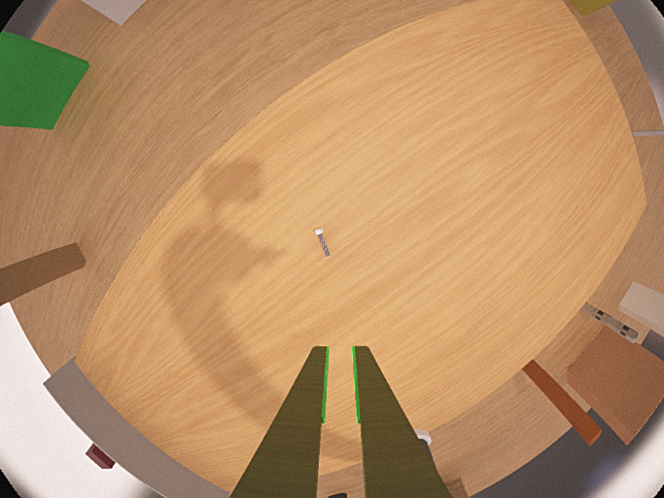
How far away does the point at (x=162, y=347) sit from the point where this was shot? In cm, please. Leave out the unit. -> 36.2
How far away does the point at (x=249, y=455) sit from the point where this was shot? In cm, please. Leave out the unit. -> 43.6
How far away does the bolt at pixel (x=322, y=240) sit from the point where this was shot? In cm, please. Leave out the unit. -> 31.1
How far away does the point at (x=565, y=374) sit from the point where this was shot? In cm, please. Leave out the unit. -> 142.1
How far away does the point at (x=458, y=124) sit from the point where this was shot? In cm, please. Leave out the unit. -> 28.1
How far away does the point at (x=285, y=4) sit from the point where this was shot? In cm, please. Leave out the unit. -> 84.6
